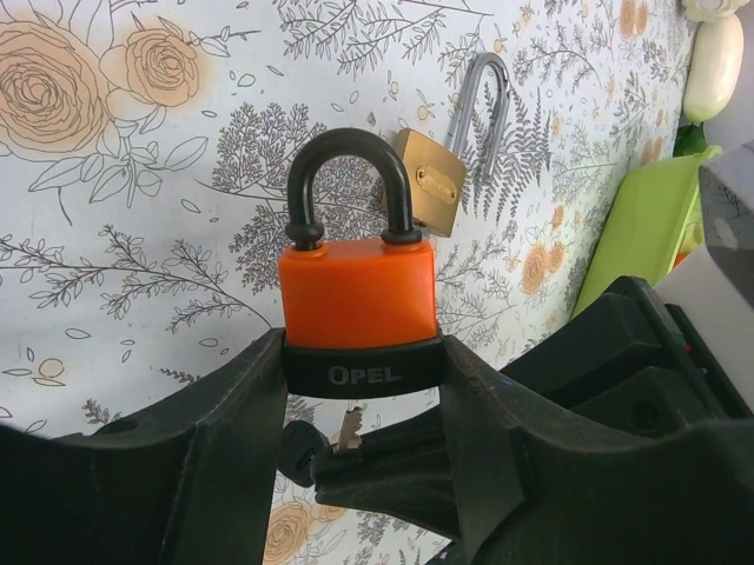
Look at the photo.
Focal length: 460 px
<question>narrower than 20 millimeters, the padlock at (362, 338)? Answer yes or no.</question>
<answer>no</answer>
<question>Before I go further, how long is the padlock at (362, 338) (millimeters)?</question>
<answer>72 millimeters</answer>
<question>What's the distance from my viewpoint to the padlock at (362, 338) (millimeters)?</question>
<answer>125 millimeters</answer>
